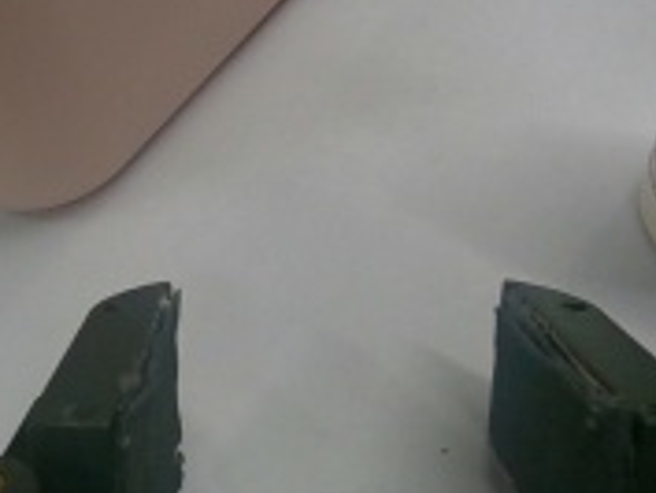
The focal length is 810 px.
Report the depth value at the surface at (583, 216).
13.3 cm
Not the pixel distance, the real one: how far is the surface at (394, 20) from the surface at (483, 27)?
1.7 cm
How far is it from the surface at (294, 38) over to the surface at (242, 164)?
3.2 cm
